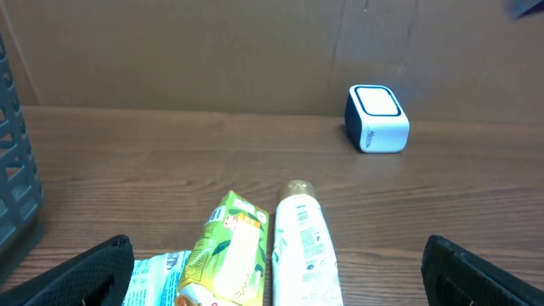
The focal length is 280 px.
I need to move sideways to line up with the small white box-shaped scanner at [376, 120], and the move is 7.1 inches right.
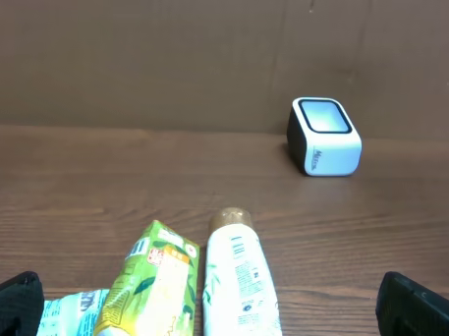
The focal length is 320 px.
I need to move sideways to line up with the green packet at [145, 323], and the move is 1.6 inches left.
